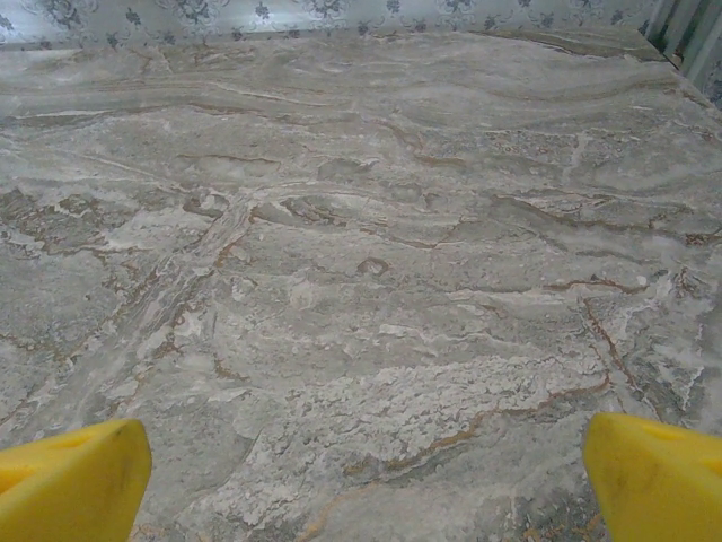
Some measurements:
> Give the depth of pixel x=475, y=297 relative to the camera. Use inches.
7.8
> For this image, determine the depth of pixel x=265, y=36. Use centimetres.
36.7
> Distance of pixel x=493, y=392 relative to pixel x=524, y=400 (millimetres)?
11
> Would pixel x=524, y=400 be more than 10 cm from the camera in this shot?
Yes.
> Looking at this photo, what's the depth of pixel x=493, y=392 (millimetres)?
169
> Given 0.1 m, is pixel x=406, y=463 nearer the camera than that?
No.
